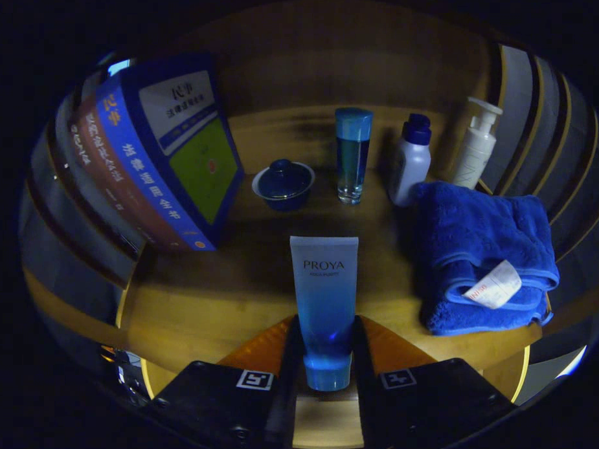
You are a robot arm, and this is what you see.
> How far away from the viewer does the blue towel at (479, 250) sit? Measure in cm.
The camera is separated from the blue towel at (479, 250) by 12.2 cm.
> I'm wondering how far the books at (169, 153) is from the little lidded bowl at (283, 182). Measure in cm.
The books at (169, 153) lie at a distance from the little lidded bowl at (283, 182) of about 13.8 cm.
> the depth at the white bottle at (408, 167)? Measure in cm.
The photo places the white bottle at (408, 167) at a depth of 20.4 cm.
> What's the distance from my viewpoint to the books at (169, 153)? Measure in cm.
The z-distance from the camera to the books at (169, 153) is 16.3 cm.
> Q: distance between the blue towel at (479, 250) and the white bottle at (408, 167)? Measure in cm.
The real-world distance between the blue towel at (479, 250) and the white bottle at (408, 167) is approximately 12.9 cm.
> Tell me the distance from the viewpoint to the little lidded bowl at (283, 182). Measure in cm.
From the viewpoint of this photo, the little lidded bowl at (283, 182) is 24.7 cm away.
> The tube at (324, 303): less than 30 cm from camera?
yes
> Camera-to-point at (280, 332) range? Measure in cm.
From the viewpoint of this photo, the point at (280, 332) is 11.2 cm away.
